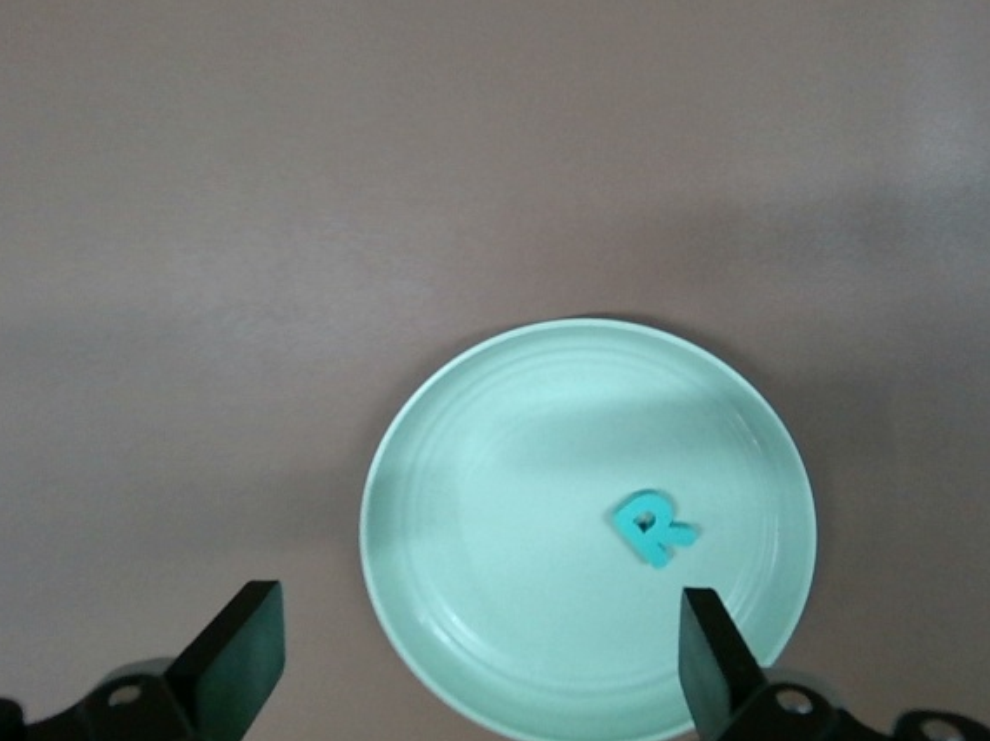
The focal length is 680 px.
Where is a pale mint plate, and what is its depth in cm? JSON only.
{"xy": [587, 470], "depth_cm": 31.4}
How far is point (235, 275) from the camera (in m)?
0.321
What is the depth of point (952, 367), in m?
0.303
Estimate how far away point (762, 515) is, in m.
0.305
